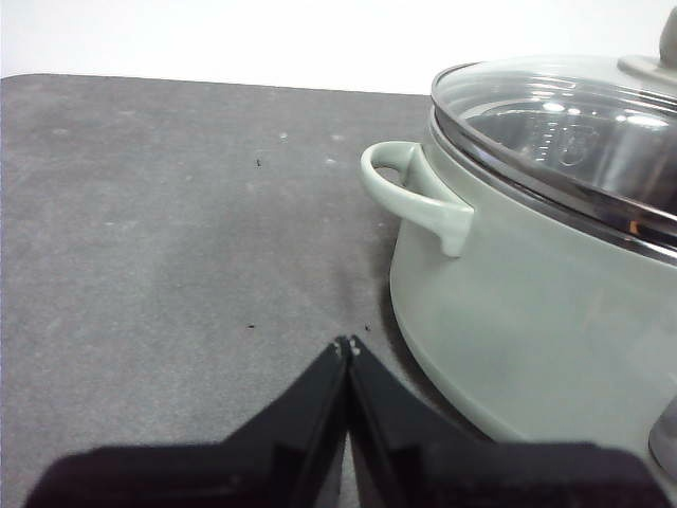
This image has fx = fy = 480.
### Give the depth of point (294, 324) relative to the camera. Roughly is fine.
305 mm.

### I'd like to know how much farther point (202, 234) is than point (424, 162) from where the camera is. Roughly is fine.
144 mm.

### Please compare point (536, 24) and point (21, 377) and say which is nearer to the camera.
Point (21, 377).

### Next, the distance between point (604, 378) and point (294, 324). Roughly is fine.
180 mm.

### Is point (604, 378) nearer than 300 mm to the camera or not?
Yes.

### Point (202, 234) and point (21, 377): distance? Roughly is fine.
159 mm.

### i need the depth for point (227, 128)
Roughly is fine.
564 mm.

